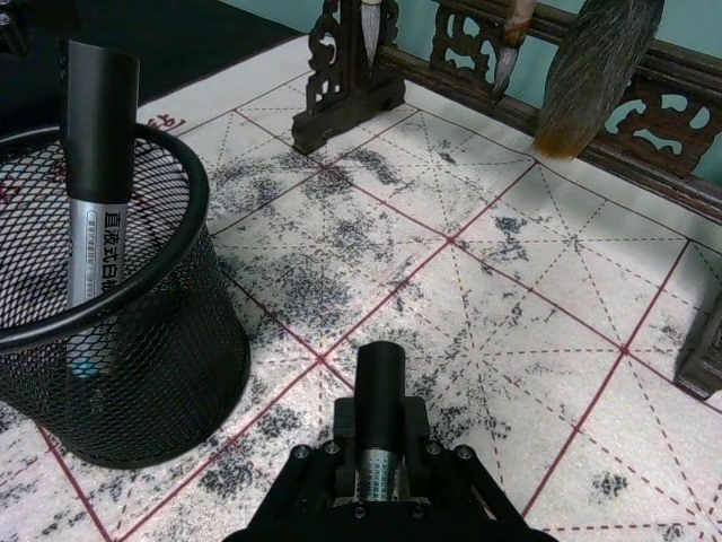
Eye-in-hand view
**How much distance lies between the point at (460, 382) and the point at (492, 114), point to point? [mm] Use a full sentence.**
The point at (460, 382) and the point at (492, 114) are 139 millimeters apart.

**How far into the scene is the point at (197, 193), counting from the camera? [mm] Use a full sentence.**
Along the camera's viewing axis, the point at (197, 193) is 125 millimeters out.

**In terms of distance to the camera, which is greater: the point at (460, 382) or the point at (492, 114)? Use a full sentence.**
Seen from the camera, of the point at (460, 382) and the point at (492, 114) the further one is the point at (492, 114).

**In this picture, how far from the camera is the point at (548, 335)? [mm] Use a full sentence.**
Relative to the camera, the point at (548, 335) sits at a depth of 207 millimeters.

